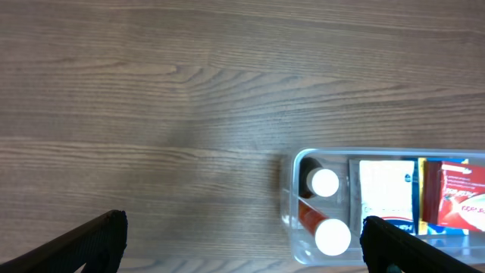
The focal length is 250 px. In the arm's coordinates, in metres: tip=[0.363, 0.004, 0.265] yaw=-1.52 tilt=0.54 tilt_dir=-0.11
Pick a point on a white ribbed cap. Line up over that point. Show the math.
White ribbed cap: at (332, 233)
Going straight down, the gripper lands at: (224, 173)
Error right in the picture: about 0.100 m
Error up in the picture: about -0.046 m
Picture right, in the arm's axes = (cos(yaw), sin(yaw)) = (cos(-1.52), sin(-1.52)) = (0.051, -0.999)
Picture up, in the arm's axes = (-sin(yaw), cos(yaw)) = (0.999, 0.051)
Move = error right * picture right + error up * picture up = 0.100 * (0.051, -0.999) + (-0.046) * (0.999, 0.051) = (-0.041, -0.102) m
Target = tip + move = (0.363, 0.004) + (-0.041, -0.102) = (0.322, -0.098) m
Length of the move = sqrt((-0.041)^2 + (-0.102)^2) = 0.110 m
Lined up before the move (within 0.02 m)? 0.110 >= 0.02, so no
